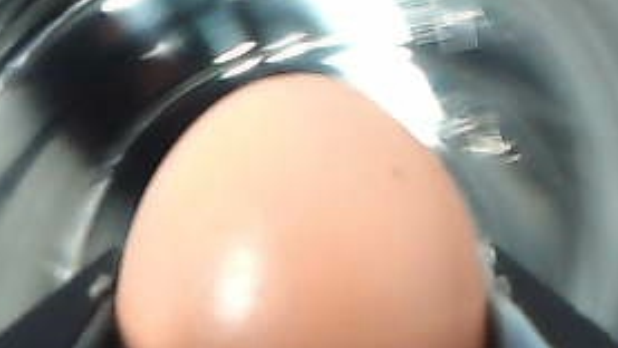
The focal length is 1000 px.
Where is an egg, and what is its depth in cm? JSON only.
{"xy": [302, 284], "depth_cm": 10.0}
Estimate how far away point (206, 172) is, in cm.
11.2
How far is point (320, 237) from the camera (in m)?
0.103
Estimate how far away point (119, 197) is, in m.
0.401
